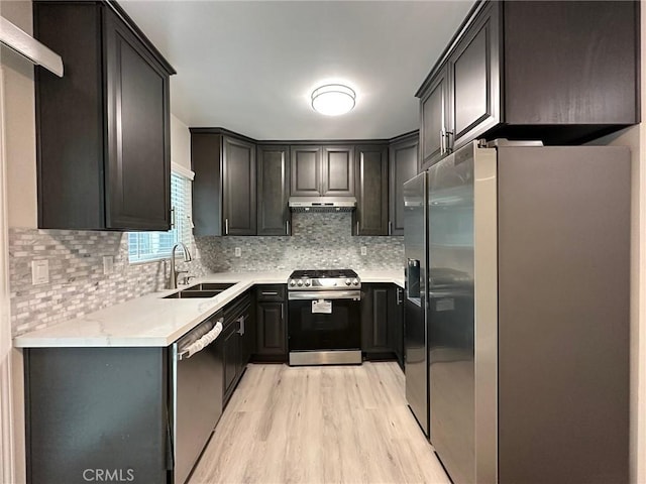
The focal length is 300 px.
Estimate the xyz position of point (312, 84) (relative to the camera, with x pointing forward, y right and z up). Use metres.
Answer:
(2.09, -0.08, 1.12)

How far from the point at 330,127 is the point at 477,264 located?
7.28 feet

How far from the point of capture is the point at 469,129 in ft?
5.03

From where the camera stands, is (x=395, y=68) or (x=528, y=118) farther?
(x=395, y=68)

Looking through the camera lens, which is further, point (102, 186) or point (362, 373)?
point (362, 373)

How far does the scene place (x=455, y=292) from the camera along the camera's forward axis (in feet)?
4.77

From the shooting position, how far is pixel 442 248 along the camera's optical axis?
5.26ft

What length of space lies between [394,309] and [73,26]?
3.14 metres

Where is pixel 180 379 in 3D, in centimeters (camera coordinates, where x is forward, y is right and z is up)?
(142, -68, -66)

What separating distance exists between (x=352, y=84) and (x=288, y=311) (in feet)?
7.08

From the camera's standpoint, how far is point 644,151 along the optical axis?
1.25 meters

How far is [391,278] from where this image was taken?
315 cm

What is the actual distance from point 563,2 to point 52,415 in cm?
289

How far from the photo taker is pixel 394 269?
3.79m

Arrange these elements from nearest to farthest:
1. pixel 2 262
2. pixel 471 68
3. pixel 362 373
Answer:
1. pixel 2 262
2. pixel 471 68
3. pixel 362 373

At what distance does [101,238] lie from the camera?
1.79 m

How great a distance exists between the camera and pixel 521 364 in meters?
1.27

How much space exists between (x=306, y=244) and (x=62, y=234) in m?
2.51

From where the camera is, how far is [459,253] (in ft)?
4.62

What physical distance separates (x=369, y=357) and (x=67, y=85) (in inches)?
126

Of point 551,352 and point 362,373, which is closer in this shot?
point 551,352

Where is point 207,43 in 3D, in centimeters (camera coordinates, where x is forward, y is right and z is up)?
(167, -65, 112)

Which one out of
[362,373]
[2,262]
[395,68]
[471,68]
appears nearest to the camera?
[2,262]
